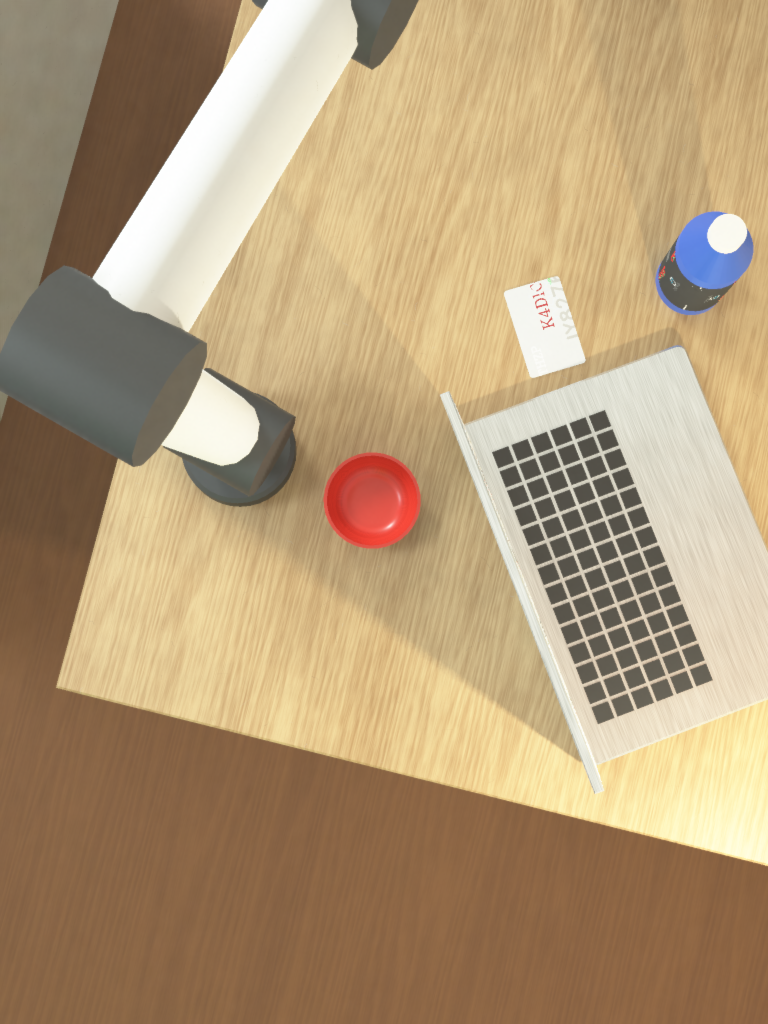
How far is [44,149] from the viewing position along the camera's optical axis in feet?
6.342

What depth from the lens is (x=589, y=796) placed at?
4.459 feet

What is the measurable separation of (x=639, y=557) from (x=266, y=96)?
0.649 m

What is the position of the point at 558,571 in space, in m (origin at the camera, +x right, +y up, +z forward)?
(0.158, -0.054, 1.370)

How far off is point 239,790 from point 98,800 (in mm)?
184

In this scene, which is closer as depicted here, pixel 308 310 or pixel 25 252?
pixel 308 310

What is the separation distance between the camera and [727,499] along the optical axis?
1.378 metres

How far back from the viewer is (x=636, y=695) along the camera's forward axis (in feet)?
4.451

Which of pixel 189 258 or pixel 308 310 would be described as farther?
pixel 308 310

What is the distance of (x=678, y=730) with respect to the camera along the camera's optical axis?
1.354 m

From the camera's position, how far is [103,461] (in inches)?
79.88

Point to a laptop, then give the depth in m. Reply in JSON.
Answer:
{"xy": [627, 551], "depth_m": 1.372}

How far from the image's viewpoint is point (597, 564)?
1.370 meters

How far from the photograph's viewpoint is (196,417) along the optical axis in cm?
97.1

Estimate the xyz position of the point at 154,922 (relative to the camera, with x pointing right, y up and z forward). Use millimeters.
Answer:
(-297, -531, 1960)

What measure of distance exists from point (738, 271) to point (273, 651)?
0.529 m

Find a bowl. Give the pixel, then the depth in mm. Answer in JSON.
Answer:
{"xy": [372, 500], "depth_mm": 1385}

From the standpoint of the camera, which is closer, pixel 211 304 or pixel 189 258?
pixel 189 258

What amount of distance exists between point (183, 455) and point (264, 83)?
1.512ft
